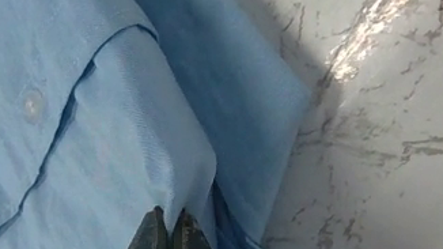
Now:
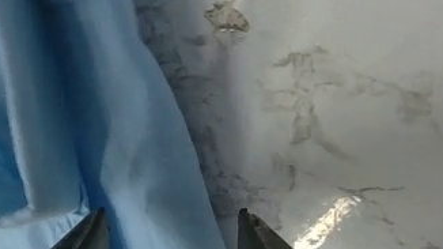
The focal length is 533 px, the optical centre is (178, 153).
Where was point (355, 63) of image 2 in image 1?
out of view
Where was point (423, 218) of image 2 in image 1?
out of view
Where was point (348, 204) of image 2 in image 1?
out of view
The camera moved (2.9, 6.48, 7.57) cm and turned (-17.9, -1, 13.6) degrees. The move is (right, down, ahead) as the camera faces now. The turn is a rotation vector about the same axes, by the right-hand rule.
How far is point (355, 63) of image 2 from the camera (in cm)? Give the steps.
In image 1: out of view, so can't triangulate
Depth by eye ≈ 12.1 cm
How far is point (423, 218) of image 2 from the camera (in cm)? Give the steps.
In image 1: out of view, so can't triangulate
Depth by eye ≈ 13.0 cm
